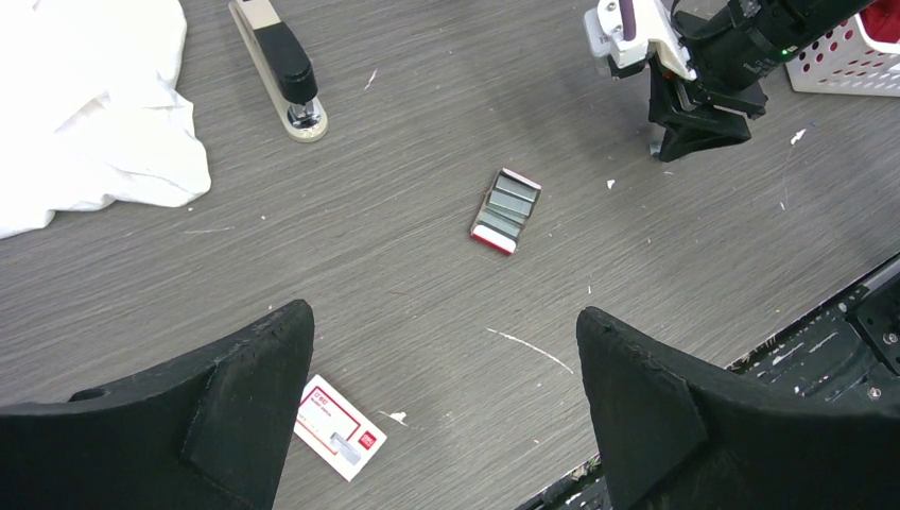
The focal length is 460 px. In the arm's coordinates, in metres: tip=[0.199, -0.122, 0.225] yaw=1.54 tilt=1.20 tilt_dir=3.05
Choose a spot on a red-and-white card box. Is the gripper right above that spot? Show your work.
Red-and-white card box: pixel (332, 427)
Going straight down, the gripper lands at: (401, 368)
Error right in the picture ≈ -0.048 m
Error up in the picture ≈ -0.042 m
Picture right, in the arm's axes = (cos(yaw), sin(yaw)) = (cos(1.54), sin(1.54)) = (0.031, 1.000)
Picture up, in the arm's axes = (-sin(yaw), cos(yaw)) = (-1.000, 0.031)
Move = error right × picture right + error up × picture up = -0.048 × (0.031, 1.000) + (-0.042) × (-1.000, 0.031) = (0.041, -0.049) m
New position = tip + move = (0.199, -0.122) + (0.041, -0.049) = (0.240, -0.171) m
Length of the move = √(0.041² + (-0.049)²) = 0.064 m
Lined up (within 0.02 m)? 0.064 ≥ 0.02, so no
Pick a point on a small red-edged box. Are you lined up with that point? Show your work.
Small red-edged box: pixel (511, 199)
Going straight down, the gripper lands at: (401, 368)
Error right in the picture ≈ 0.088 m
Error up in the picture ≈ 0.143 m
Picture right, in the arm's axes = (cos(yaw), sin(yaw)) = (cos(1.54), sin(1.54)) = (0.031, 1.000)
Picture up, in the arm's axes = (-sin(yaw), cos(yaw)) = (-1.000, 0.031)
Move = error right × picture right + error up × picture up = 0.088 × (0.031, 1.000) + 0.143 × (-1.000, 0.031) = (-0.140, 0.092) m
New position = tip + move = (0.199, -0.122) + (-0.140, 0.092) = (0.059, -0.030) m
Length of the move = √((-0.140)² + 0.092²) = 0.168 m
Lined up (within 0.02 m)? 0.168 ≥ 0.02, so no
